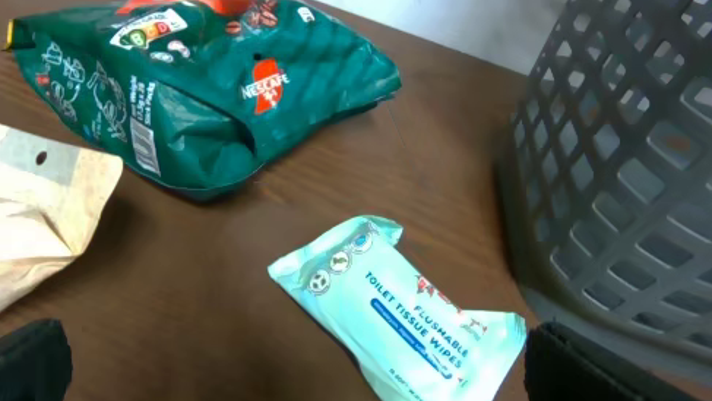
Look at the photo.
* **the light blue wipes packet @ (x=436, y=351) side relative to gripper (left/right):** right
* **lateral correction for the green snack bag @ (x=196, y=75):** left
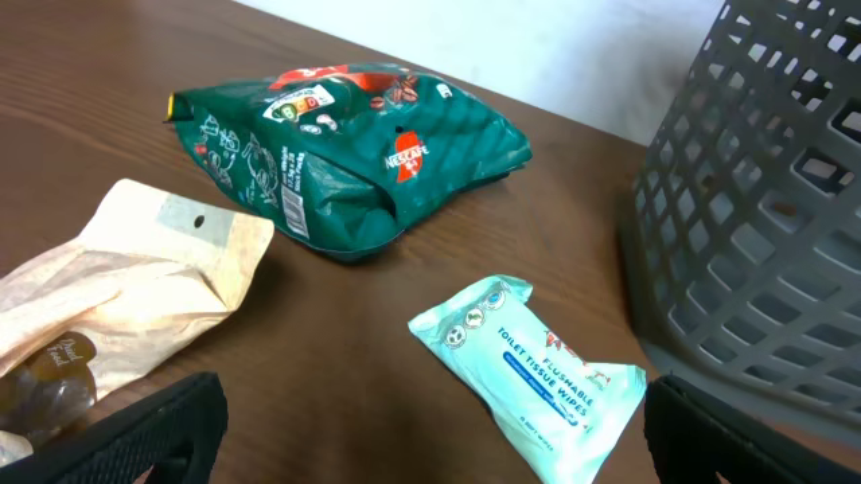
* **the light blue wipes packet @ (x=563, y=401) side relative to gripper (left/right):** right
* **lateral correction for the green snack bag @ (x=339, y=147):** left
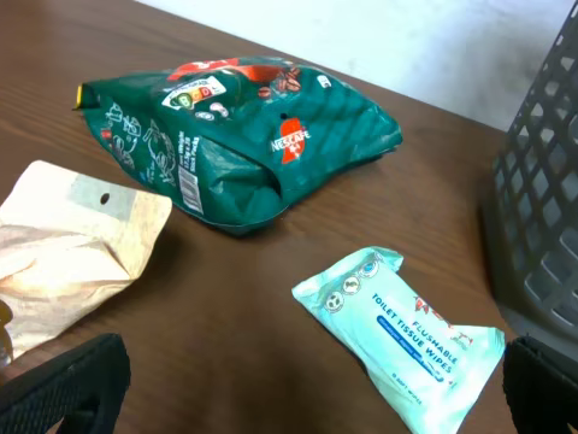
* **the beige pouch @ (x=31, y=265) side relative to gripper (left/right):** left
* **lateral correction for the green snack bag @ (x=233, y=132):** left
